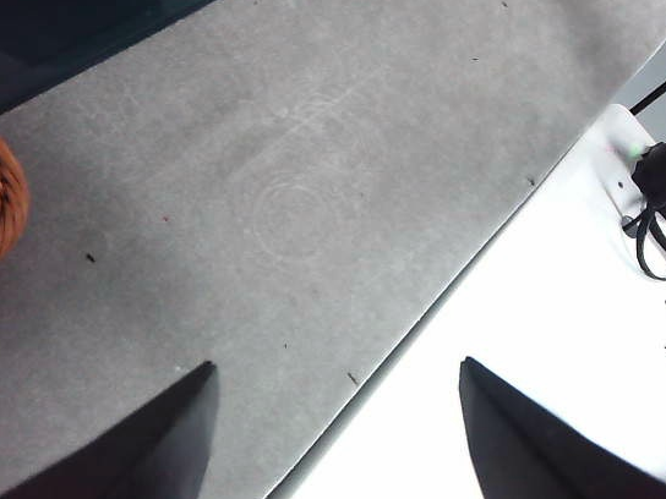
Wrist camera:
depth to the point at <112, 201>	30.0 centimeters
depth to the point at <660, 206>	48.0 centimeters
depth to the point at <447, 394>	35.7 centimeters
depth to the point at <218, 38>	35.3 centimeters
